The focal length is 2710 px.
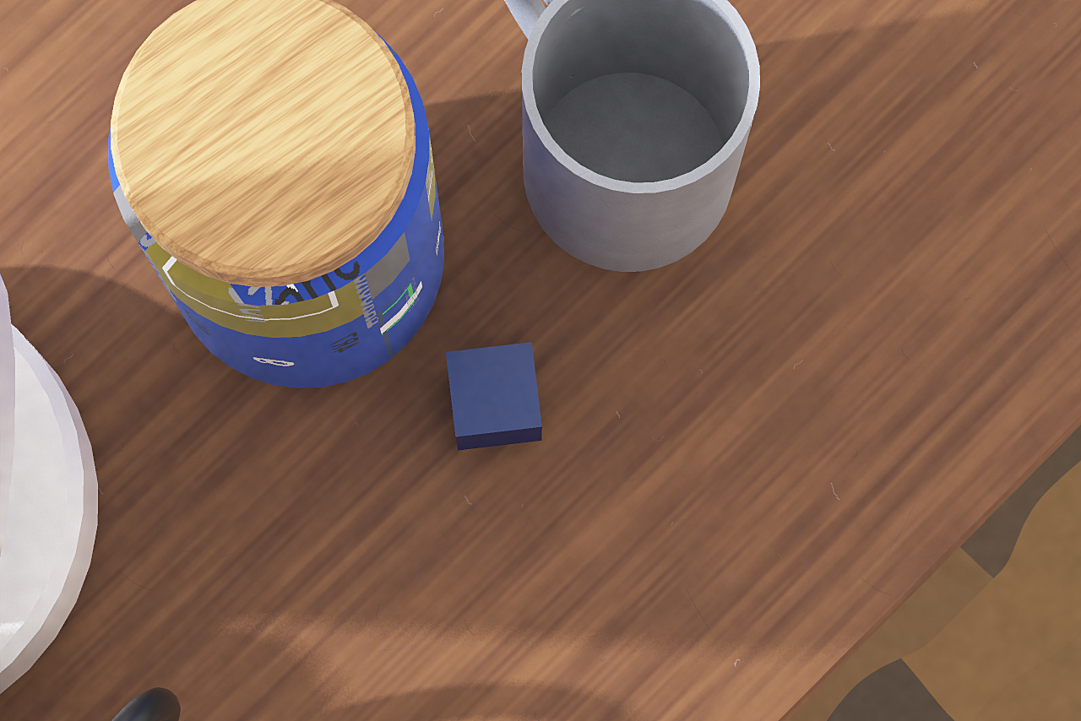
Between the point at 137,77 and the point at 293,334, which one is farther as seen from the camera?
the point at 293,334

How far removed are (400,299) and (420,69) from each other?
0.11 m

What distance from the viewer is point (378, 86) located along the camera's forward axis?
2.294 ft

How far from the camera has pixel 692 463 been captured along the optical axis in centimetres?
83.0

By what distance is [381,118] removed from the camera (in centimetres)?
69.8

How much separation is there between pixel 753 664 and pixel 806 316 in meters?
0.11

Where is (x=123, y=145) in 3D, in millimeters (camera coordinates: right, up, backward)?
(-107, 55, -696)

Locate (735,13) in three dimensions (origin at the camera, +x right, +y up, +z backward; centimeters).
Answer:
(5.4, 9.7, -75.5)

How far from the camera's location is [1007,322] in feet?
2.75

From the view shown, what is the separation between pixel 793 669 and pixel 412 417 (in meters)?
0.14

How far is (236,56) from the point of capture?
701 millimetres

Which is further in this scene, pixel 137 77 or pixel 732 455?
pixel 732 455

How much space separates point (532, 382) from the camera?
809mm

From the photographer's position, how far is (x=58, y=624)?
2.659 feet

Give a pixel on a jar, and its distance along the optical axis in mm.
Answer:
[281, 186], 694 mm

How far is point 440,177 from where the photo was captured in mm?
847

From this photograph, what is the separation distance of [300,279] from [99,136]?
0.573 ft

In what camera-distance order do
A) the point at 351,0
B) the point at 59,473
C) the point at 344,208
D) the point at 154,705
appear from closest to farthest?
the point at 344,208, the point at 154,705, the point at 59,473, the point at 351,0
